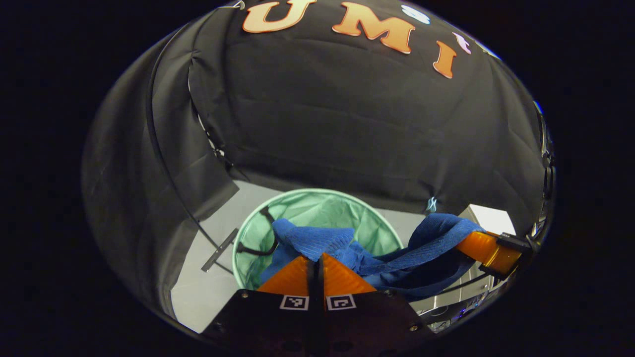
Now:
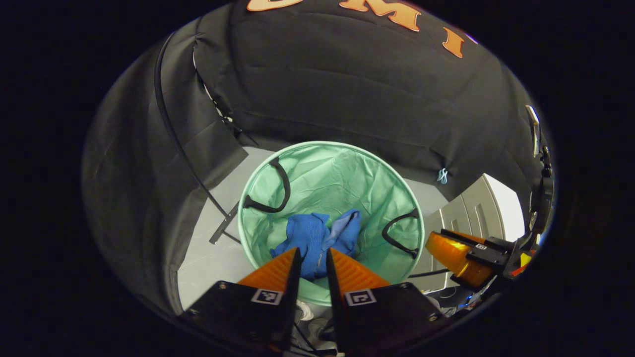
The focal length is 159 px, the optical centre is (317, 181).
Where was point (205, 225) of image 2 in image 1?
[197, 254]
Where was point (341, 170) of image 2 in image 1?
[328, 214]
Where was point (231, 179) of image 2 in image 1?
[222, 213]
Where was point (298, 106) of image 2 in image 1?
[288, 143]
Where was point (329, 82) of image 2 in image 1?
[319, 119]
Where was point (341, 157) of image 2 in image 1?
[328, 203]
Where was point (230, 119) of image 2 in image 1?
[222, 152]
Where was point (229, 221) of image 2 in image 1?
[220, 253]
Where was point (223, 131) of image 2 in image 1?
[215, 164]
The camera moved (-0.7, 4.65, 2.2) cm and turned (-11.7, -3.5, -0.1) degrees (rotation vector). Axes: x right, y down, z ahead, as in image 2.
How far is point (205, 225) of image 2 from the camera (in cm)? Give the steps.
Same point in image 1: (197, 254)
Lens distortion: too large to triangulate
Depth by eye ≈ 58.5 cm
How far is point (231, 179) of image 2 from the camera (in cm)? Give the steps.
Same point in image 1: (222, 213)
Lens distortion: too large to triangulate
Depth by eye ≈ 76.3 cm
